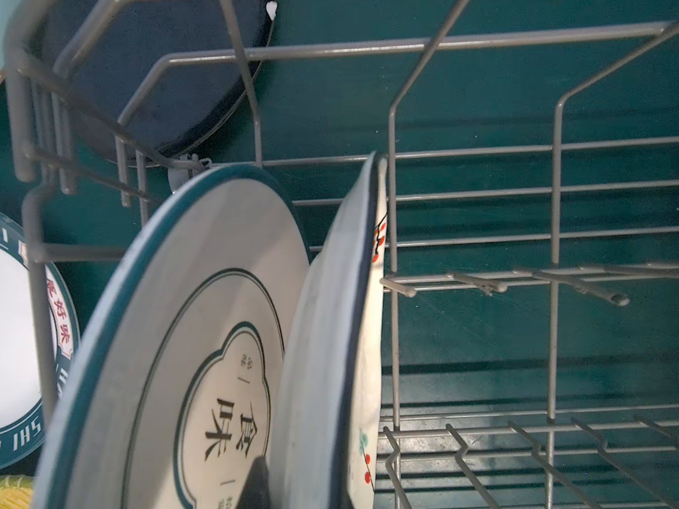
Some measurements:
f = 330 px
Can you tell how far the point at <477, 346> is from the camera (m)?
around 0.26 metres
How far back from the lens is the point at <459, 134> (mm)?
around 256 millimetres
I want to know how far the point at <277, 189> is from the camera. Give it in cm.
around 15 centimetres
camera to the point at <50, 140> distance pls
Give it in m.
around 0.10 metres
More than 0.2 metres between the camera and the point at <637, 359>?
yes
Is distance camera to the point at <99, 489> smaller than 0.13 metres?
yes
